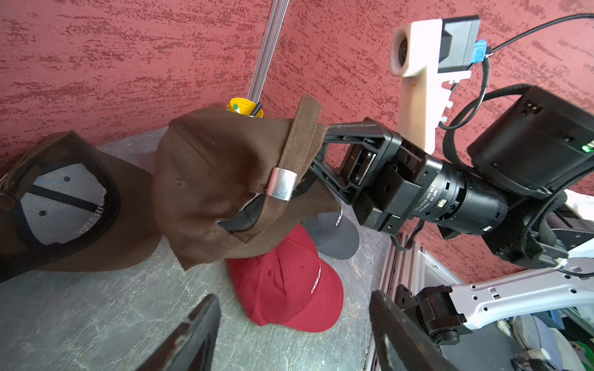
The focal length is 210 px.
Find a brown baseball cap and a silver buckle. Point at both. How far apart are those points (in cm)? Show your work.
Brown baseball cap: pixel (218, 180), depth ≈ 16.6 cm
Silver buckle: pixel (282, 184), depth ≈ 14.4 cm
Gap in the image plane ≈ 5.2 cm
Depth gap = 16.6 − 14.4 = 2.2 cm
Total distance = √(gap in the image plane² + depth gap²) = √(5.2² + 2.2²) = 5.6 cm
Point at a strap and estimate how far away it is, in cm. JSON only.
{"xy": [304, 128], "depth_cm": 15.2}
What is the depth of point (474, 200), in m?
0.18
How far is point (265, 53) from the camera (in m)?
0.71
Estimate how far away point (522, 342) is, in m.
0.59
